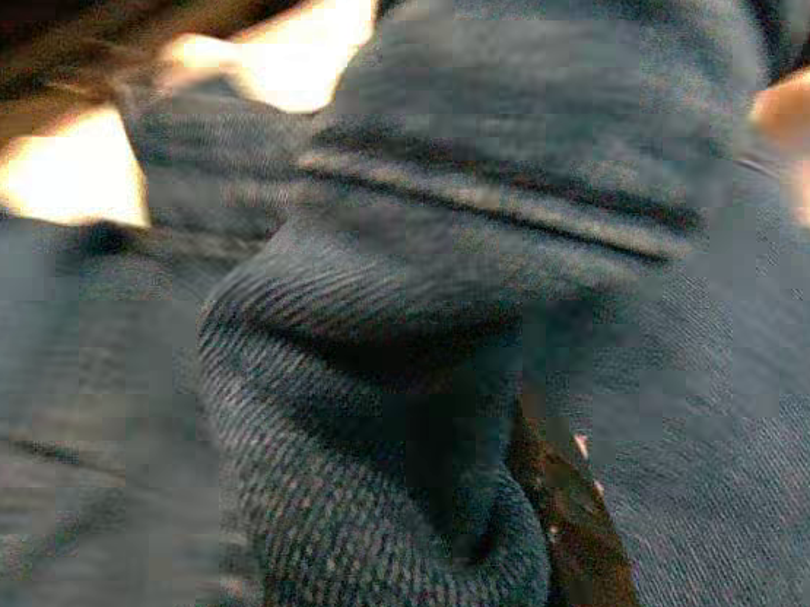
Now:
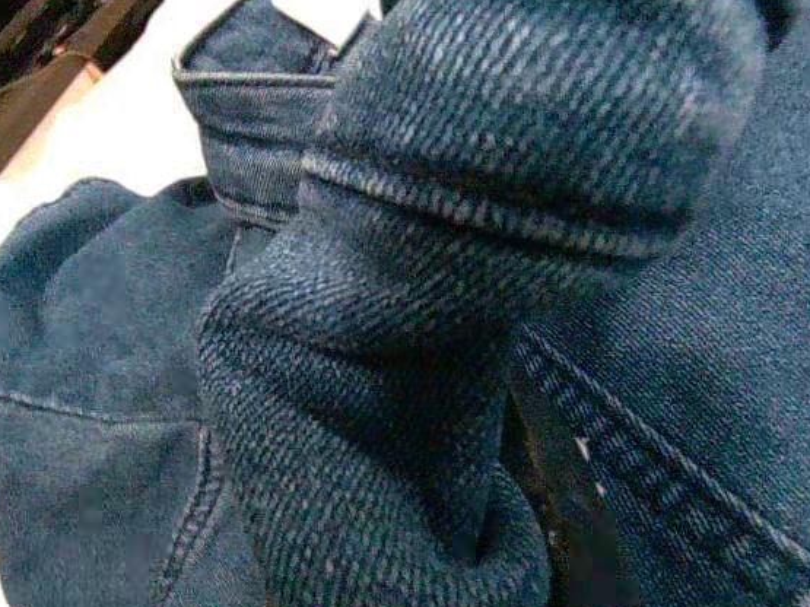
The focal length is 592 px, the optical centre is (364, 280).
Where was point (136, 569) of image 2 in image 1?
out of view
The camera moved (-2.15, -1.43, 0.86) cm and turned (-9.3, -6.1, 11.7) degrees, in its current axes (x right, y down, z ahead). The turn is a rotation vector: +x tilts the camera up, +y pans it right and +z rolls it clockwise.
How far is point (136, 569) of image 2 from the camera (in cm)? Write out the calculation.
Same point in image 1: out of view, so can't triangulate
Estimated depth ≈ 10.7 cm
